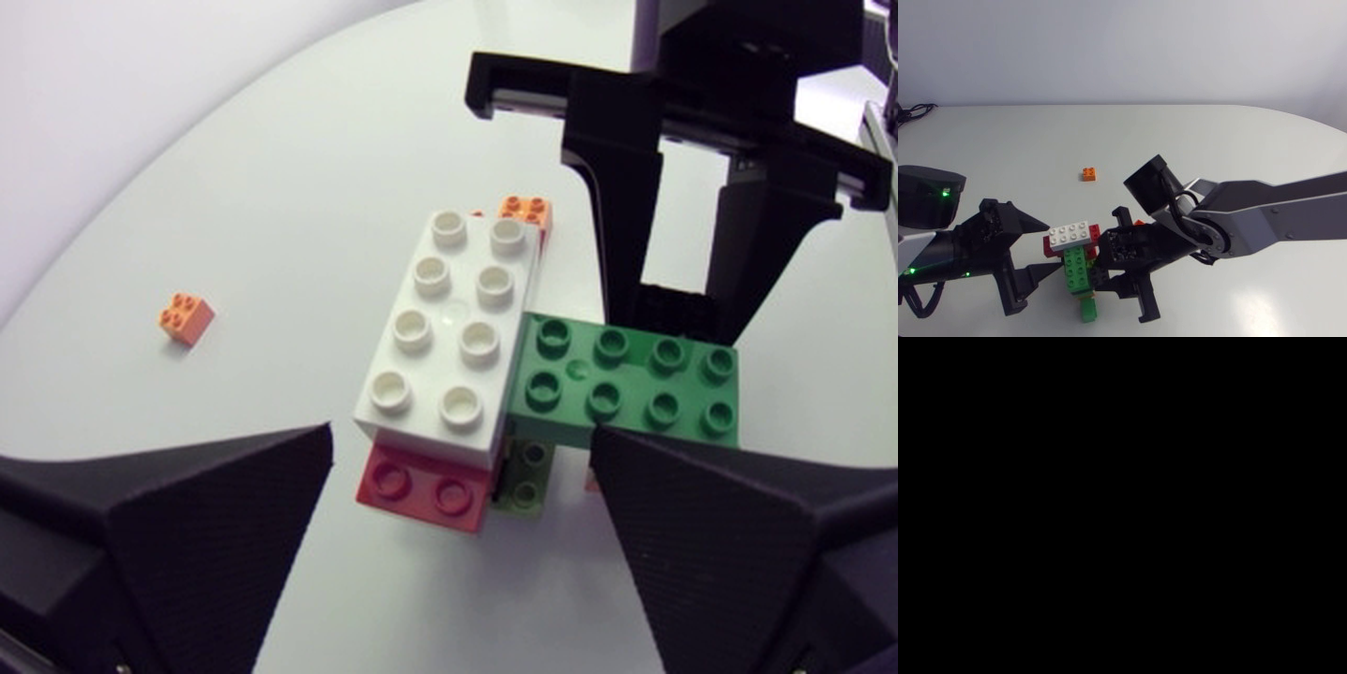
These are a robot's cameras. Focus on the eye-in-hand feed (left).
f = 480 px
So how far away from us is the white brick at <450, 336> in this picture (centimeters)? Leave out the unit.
10.9
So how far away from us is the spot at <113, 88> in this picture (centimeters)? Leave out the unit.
49.3
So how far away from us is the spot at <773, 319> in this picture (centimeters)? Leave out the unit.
22.6
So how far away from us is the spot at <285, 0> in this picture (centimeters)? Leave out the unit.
67.9
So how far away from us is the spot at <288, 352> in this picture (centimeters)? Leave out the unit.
28.9
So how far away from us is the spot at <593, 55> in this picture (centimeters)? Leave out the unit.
47.1
